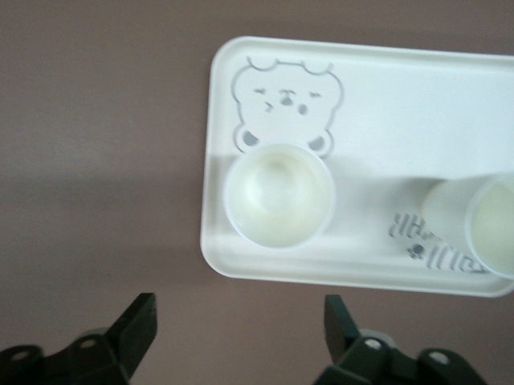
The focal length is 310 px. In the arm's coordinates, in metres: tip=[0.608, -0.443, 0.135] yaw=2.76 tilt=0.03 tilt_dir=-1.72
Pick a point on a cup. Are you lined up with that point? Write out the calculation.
Cup: at (279, 188)
Where the gripper would land: (250, 252)
Gap right in the image ≈ 0.029 m
Gap up in the image ≈ 0.060 m
Image right, in the arm's axes = (cos(yaw), sin(yaw)) = (cos(2.76), sin(2.76)) = (-0.928, 0.372)
Image up, in the arm's axes = (-sin(yaw), cos(yaw)) = (-0.372, -0.928)
Move = gap right × image right + gap up × image up = 0.029 × (-0.928, 0.372) + 0.060 × (-0.372, -0.928) = (-0.049, -0.045) m
New position = tip + move = (0.608, -0.443) + (-0.049, -0.045) = (0.559, -0.488) m
Distance to move = √((-0.049)² + (-0.045)²) = 0.067 m
Lined up (within 0.02 m)? 0.067 ≥ 0.02, so no
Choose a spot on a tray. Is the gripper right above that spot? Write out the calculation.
Tray: at (397, 119)
Where the gripper would land: (250, 252)
Gap right in the image ≈ 0.140 m
Gap up in the image ≈ 0.123 m
Image right, in the arm's axes = (cos(yaw), sin(yaw)) = (cos(2.76), sin(2.76)) = (-0.928, 0.372)
Image up, in the arm's axes = (-sin(yaw), cos(yaw)) = (-0.372, -0.928)
Move = gap right × image right + gap up × image up = 0.140 × (-0.928, 0.372) + 0.123 × (-0.372, -0.928) = (-0.176, -0.062) m
New position = tip + move = (0.608, -0.443) + (-0.176, -0.062) = (0.432, -0.505) m
Distance to move = √((-0.176)² + (-0.062)²) = 0.187 m
Lined up (within 0.02 m)? 0.187 ≥ 0.02, so no
